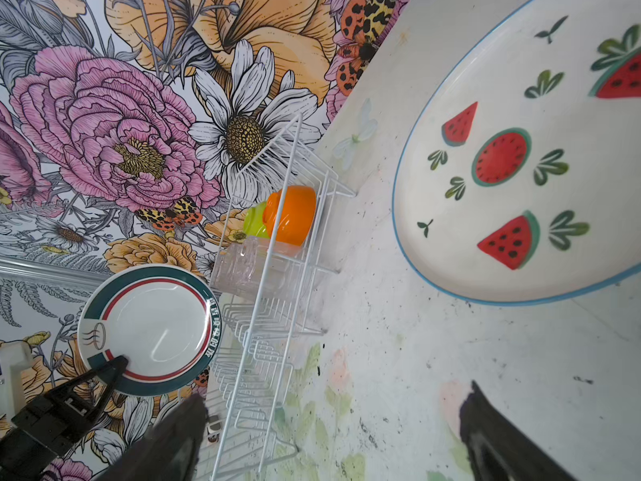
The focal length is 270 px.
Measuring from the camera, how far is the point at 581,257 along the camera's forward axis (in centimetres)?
13.3

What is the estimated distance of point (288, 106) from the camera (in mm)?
535

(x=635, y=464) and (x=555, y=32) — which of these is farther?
(x=555, y=32)

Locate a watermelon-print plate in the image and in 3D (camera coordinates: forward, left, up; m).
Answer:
(559, 166), at (0.158, -0.144, 0.041)

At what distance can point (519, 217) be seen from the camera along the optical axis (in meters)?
0.169

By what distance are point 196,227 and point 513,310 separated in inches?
29.31

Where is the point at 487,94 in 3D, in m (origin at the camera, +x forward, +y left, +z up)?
(0.218, -0.136, 0.110)

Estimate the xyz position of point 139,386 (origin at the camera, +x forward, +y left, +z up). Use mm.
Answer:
(394, 262, -199)

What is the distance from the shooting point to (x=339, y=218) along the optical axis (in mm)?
415

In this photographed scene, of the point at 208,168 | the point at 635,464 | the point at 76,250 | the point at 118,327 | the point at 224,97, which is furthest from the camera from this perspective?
the point at 76,250

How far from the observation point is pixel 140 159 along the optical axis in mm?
596

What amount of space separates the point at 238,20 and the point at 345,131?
0.730 feet

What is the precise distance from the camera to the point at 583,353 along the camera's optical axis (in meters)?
0.146

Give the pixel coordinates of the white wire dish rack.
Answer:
[272,249]

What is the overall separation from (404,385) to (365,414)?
0.061 metres

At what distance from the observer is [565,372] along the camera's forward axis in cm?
14.9

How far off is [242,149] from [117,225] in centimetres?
40.5

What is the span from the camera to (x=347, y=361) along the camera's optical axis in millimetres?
314

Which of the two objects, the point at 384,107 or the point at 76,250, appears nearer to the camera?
the point at 384,107
